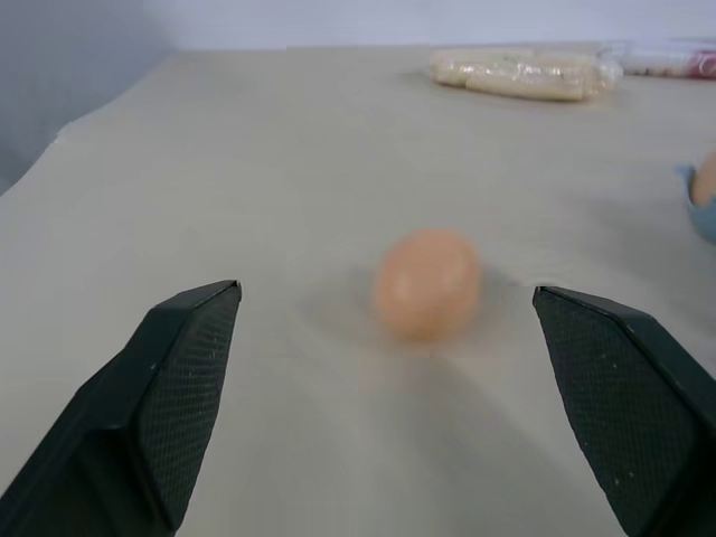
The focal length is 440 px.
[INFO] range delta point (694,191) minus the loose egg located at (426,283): 7.2 cm
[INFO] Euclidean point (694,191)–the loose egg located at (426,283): 17.5 cm
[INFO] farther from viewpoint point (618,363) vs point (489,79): Point (489,79)
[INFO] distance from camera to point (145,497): 6.1 cm
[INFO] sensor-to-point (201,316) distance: 7.9 cm
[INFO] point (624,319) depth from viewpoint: 7.3 cm
